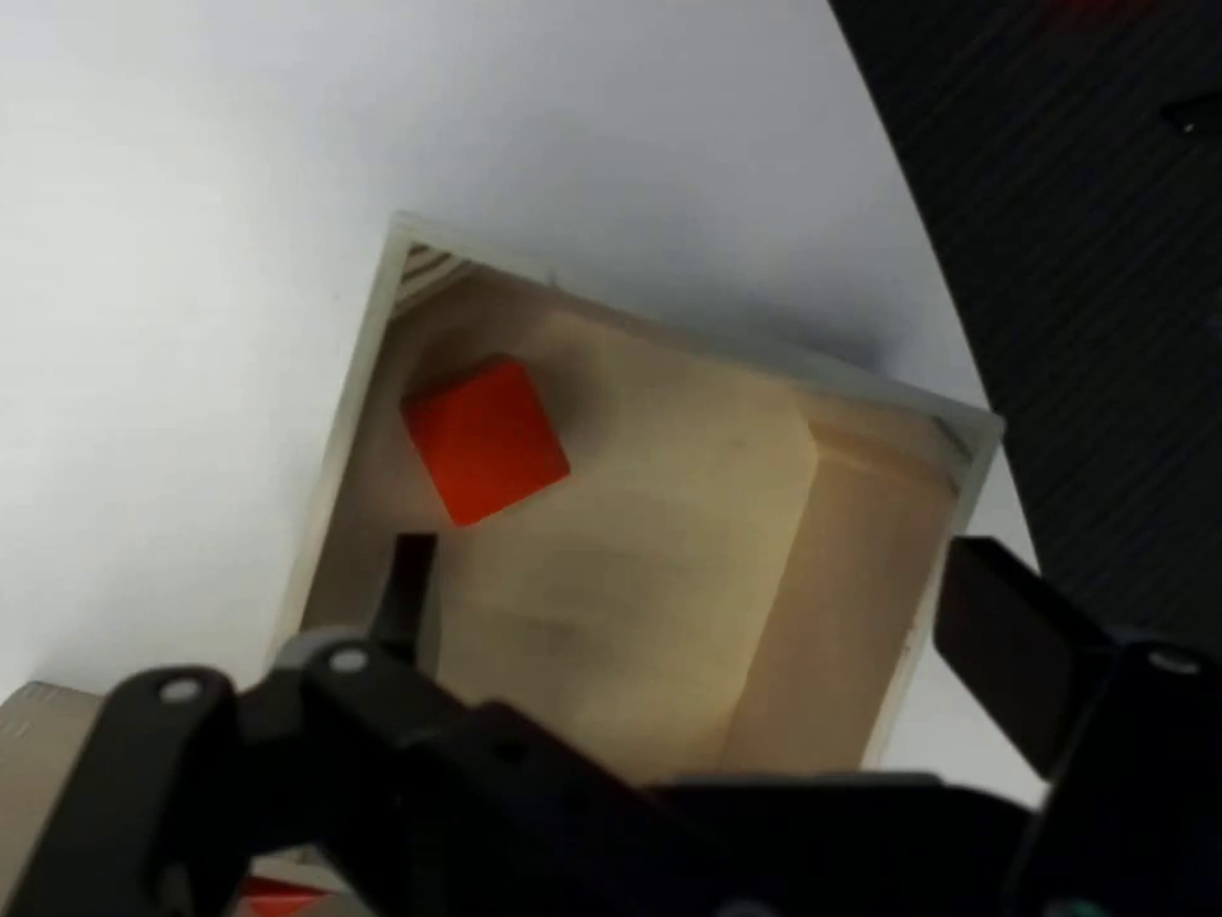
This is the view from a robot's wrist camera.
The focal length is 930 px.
[request] How wide should I open the fingers to get around the orange block located at (477, 422)?
[reply] 1.2 in
[request] What's the distance between the orange block located at (477, 422) and the wooden box located at (686, 606)?
[reply] 3.4 in
[request] Which is the more faraway one, the wooden box located at (686, 606) or the orange block located at (477, 422)?
[reply] The wooden box
